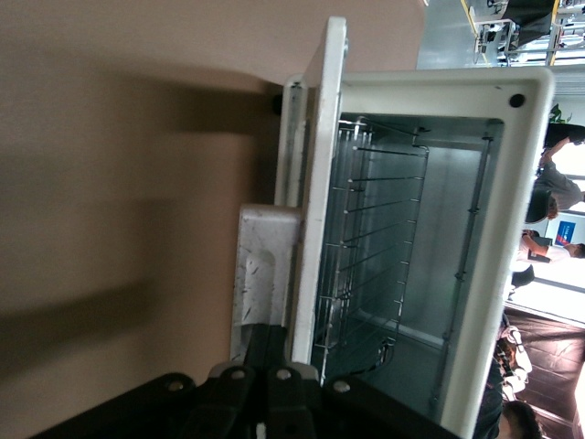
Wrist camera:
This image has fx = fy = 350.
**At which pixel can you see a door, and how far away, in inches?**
(315, 183), 5.8 inches

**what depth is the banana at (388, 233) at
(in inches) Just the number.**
not found

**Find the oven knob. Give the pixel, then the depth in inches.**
oven knob not visible

